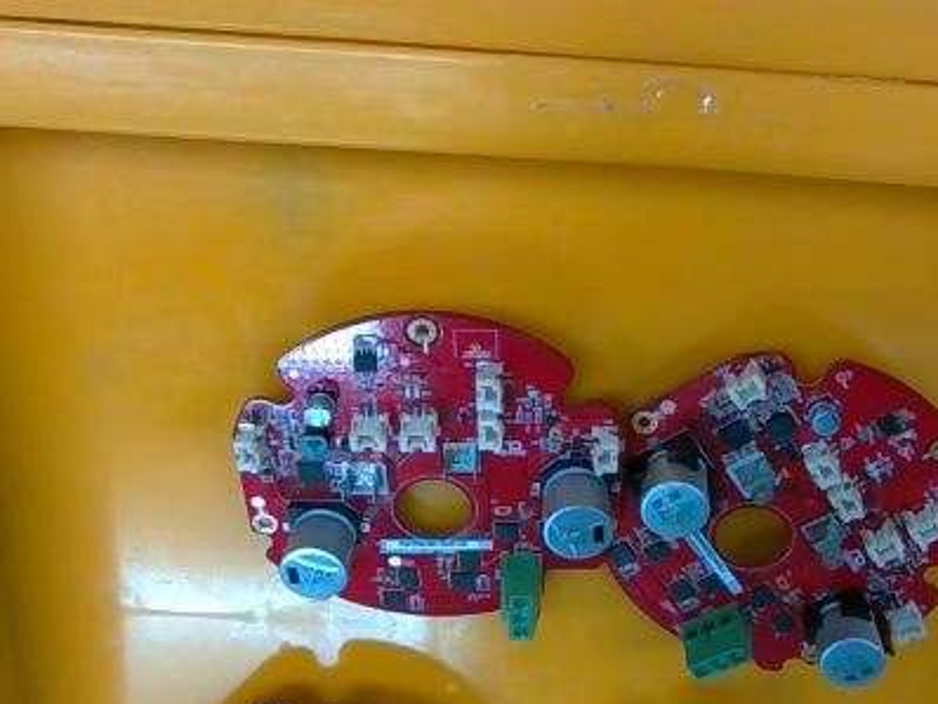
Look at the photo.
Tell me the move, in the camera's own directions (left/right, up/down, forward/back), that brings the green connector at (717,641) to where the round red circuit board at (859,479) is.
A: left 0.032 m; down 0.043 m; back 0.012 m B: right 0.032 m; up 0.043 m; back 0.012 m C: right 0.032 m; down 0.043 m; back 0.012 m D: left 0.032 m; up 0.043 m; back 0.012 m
B: right 0.032 m; up 0.043 m; back 0.012 m
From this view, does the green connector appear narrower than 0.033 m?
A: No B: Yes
B: Yes
